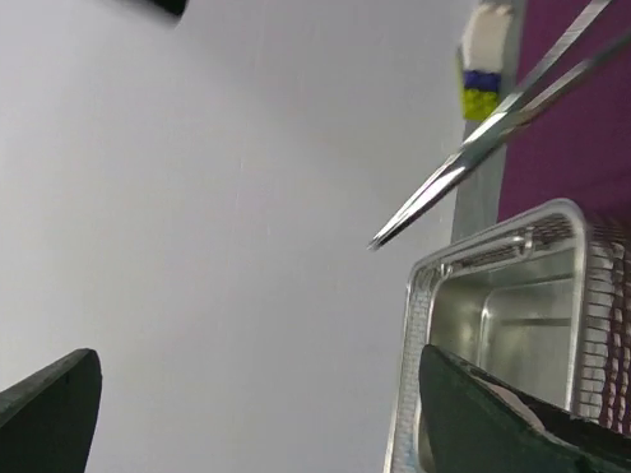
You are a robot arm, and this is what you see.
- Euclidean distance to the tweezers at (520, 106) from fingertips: 357mm.
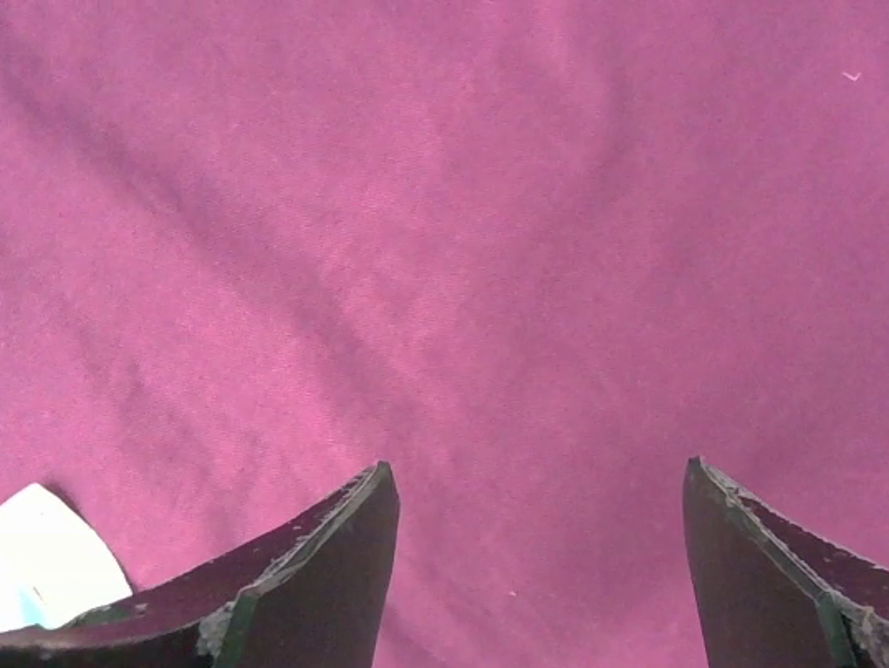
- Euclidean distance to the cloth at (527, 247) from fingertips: 117mm.
